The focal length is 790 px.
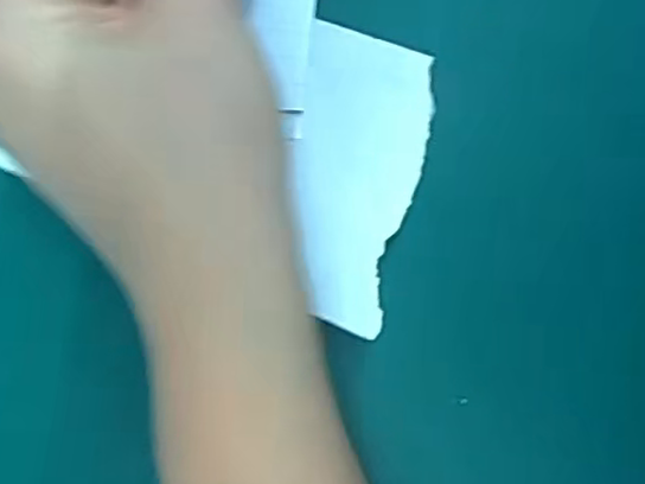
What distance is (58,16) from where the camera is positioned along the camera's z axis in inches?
6.63

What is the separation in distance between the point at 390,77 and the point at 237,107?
2.81 inches

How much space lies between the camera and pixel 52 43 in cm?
16.5

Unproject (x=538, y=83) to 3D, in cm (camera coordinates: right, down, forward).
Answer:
(6.9, -5.1, 24.5)

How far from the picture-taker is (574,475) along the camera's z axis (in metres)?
0.23

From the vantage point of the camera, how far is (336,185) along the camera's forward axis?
0.730 feet

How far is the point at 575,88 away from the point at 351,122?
0.247 feet

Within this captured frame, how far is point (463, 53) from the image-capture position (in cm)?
24.9

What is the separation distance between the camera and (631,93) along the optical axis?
240 millimetres

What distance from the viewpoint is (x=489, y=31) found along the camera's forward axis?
0.25 m

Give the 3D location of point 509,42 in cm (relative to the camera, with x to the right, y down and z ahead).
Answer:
(6.0, -6.5, 24.8)

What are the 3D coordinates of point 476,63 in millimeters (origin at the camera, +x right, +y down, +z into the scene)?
(49, -58, 248)

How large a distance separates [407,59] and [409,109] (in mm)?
15

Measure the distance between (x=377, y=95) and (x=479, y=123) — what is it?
39 mm

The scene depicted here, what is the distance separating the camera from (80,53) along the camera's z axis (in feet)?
0.54

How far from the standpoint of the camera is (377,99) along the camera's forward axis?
0.739ft
